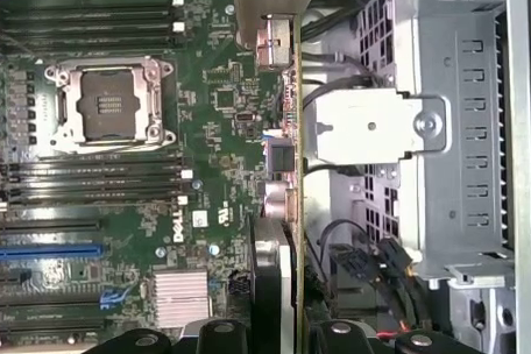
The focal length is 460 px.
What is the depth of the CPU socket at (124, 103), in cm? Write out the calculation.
True size ≈ 8.4 cm
Opposite edges: (56, 107), (162, 102)
Apparent size = √((162 − 56)² + (107 − 102)²) = 106 px
Depth = focal length × true size ÷ apparent size = 460 × 8.4 ÷ 106 = 36.5 cm
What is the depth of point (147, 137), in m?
0.367
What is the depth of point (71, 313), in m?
0.370
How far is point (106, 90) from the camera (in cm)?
36.6
